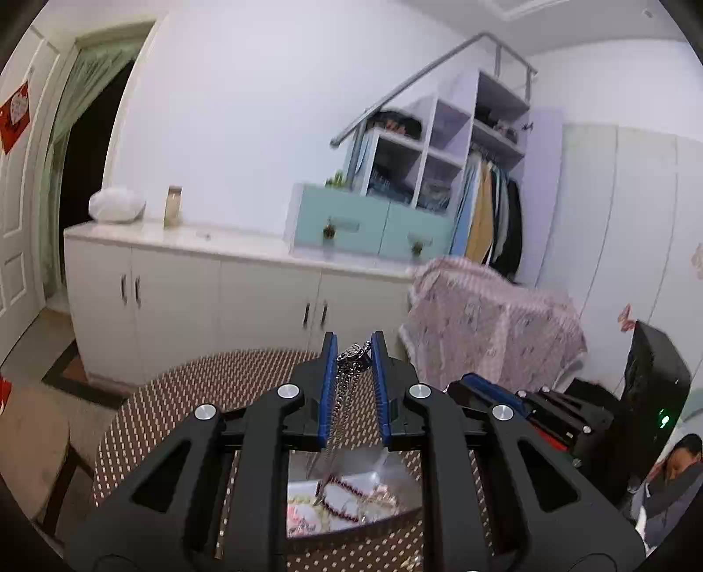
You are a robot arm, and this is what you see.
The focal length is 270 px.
point [444, 100] vs point [532, 136] farther ... Point [532, 136]
point-to-point distance point [313, 68]–point [444, 100] ... 709 millimetres
point [470, 264] depth value ... 1163 millimetres
depth of point [541, 109] ... 1140 millimetres
